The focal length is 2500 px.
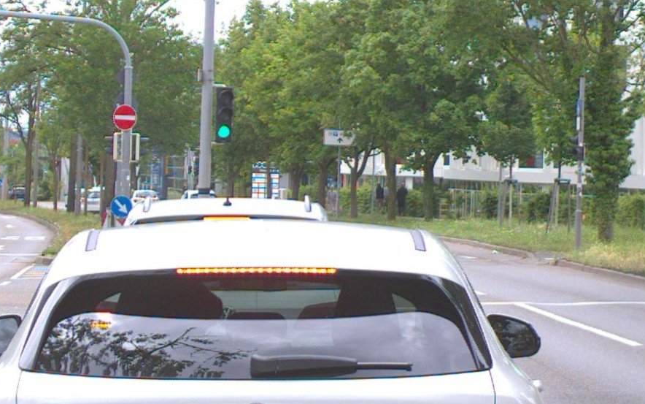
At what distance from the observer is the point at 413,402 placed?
649cm

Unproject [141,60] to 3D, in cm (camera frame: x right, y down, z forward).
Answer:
(-471, -366, 6505)

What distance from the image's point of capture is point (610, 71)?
64.7 metres

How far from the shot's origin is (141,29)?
217 feet

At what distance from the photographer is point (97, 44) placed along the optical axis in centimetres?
6637

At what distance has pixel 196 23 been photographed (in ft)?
261

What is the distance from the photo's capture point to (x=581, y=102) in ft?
222

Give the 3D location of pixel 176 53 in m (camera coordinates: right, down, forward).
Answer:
(-3.85, -3.87, 65.73)

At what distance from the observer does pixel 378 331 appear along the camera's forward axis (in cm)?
654

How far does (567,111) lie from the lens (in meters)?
74.0

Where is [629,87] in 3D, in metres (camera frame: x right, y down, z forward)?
(7.97, -2.96, 64.99)

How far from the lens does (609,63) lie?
2540 inches
